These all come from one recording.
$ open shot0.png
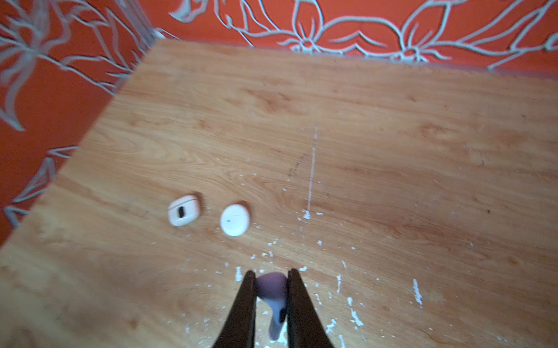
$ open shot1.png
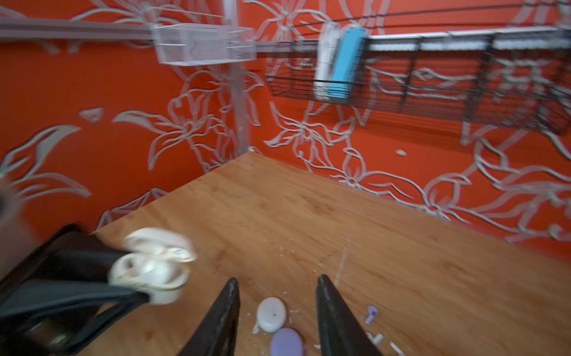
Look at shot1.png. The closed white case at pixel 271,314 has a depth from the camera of 32.7 cm.
